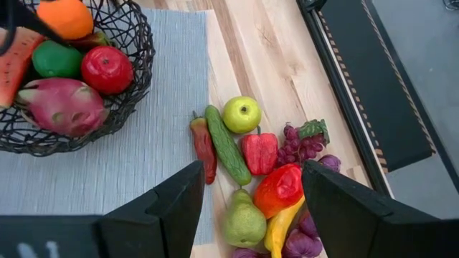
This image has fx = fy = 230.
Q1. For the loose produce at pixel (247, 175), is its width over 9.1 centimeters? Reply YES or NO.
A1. NO

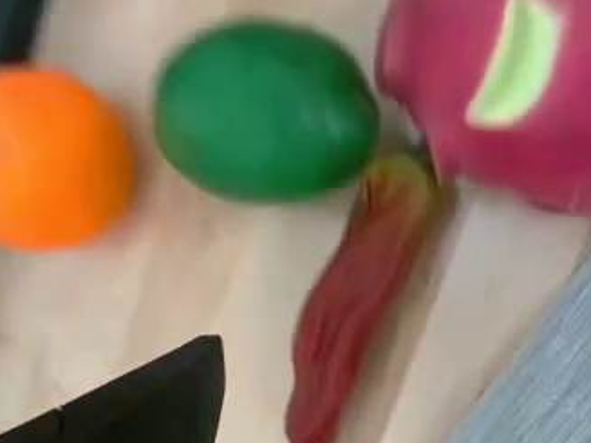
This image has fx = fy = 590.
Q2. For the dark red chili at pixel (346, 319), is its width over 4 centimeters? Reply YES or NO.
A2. NO

